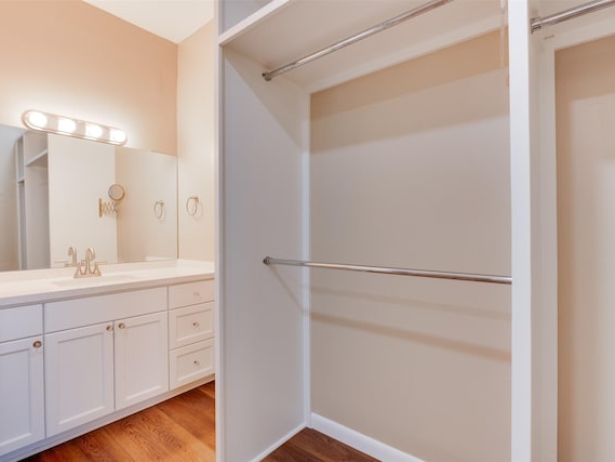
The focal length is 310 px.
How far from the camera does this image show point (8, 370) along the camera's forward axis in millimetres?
1563

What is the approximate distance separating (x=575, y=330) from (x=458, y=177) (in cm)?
69

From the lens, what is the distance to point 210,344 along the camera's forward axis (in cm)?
237

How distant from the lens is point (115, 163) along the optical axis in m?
2.48

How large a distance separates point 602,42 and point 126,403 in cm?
279

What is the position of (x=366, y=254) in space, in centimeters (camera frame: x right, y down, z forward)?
(30, 12, 156)

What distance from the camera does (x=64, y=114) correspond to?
89.1 inches

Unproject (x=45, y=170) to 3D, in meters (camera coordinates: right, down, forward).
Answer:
(-1.73, -0.40, 2.17)

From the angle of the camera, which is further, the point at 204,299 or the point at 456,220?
the point at 204,299

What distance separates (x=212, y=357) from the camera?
240cm

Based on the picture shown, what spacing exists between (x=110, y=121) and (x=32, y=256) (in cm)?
110

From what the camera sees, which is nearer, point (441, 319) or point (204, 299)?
point (441, 319)

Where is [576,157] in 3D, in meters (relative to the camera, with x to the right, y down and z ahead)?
(0.94, -0.26, 1.05)

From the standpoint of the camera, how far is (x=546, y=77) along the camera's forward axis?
106 cm

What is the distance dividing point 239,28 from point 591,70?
1279 mm

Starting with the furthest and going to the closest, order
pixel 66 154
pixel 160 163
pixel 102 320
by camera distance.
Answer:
pixel 160 163 → pixel 66 154 → pixel 102 320

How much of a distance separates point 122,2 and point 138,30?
0.87 feet

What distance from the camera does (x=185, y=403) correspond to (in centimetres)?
214

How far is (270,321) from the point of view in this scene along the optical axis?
159 cm

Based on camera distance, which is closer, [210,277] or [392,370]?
[392,370]

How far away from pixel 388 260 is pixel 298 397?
3.07 ft

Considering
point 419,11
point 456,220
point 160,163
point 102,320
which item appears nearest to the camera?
point 419,11

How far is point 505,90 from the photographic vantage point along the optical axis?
3.78 feet
